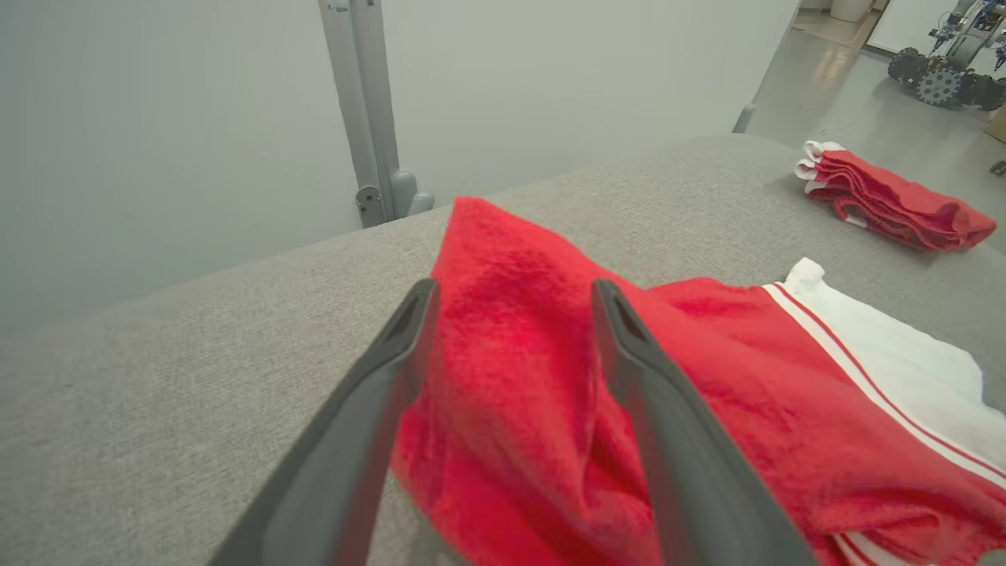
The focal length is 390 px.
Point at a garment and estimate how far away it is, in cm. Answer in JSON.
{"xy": [889, 205], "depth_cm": 33.3}
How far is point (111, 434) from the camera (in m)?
0.174
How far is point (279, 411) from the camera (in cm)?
18.8
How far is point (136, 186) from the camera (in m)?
0.425
